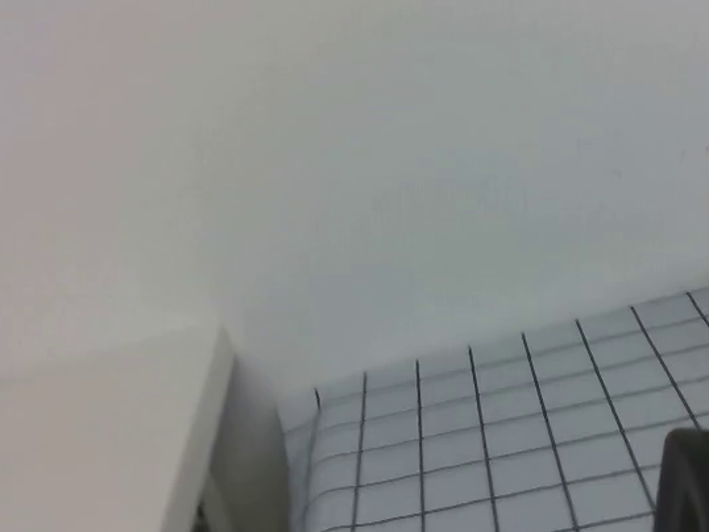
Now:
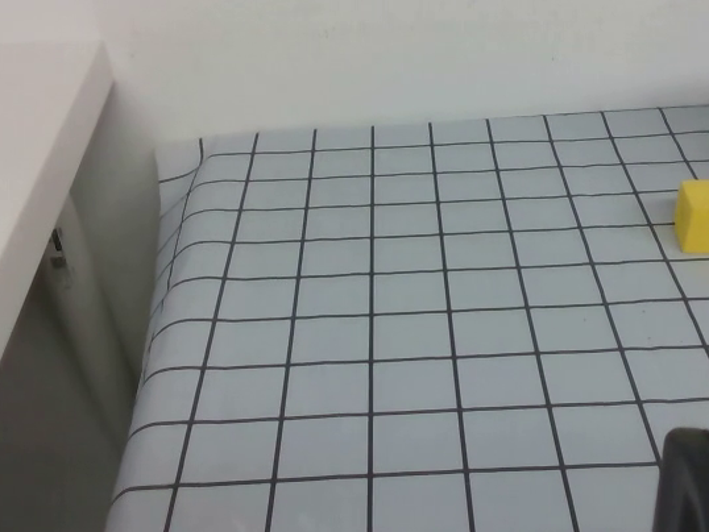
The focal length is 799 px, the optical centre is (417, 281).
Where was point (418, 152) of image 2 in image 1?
[516, 364]
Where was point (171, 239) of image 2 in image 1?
[301, 490]
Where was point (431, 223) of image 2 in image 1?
[542, 435]
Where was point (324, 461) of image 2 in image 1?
out of view
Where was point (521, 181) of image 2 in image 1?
[622, 376]
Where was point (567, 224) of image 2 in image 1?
[678, 414]
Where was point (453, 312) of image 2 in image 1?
[581, 528]
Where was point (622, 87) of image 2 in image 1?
[702, 266]
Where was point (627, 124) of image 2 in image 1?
out of view
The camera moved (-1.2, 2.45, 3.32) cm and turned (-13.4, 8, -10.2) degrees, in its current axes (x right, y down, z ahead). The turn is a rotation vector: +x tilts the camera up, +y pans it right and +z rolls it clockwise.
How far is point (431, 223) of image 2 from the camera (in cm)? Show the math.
Same point in image 1: (542, 435)
Lens distortion: small
Without the rotation = (542, 435) rotated by (13.4, -8, 10.2) degrees = (416, 256)
Shift in y = 256 - 223 = 33 px
Pixels from centre = 256 - 281 = -25 px
Depth = (focal length * move down - pixels from centre * move ahead) / shift = (799 * 2.45 - (-25) * 3.32) / 33 = (1957.55 - (-83)) / 33 = 2040.55 / 33 = 61.8 cm
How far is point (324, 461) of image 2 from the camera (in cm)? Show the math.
Same point in image 1: out of view, so can't triangulate
Depth: about 44.3 cm
